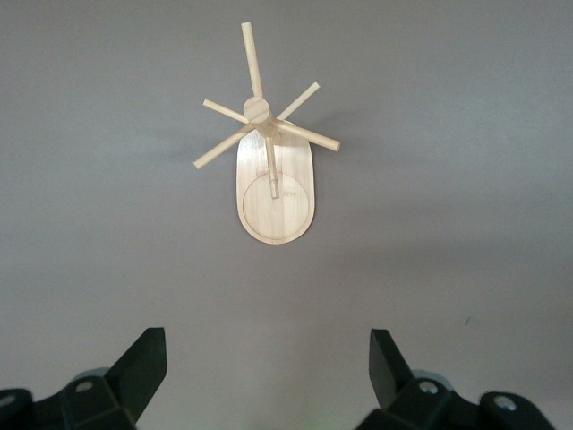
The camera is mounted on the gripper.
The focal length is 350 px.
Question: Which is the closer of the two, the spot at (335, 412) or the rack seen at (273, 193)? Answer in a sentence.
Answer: Of the two, the spot at (335, 412) and the rack seen at (273, 193), the one nearest the camera is the rack seen at (273, 193).

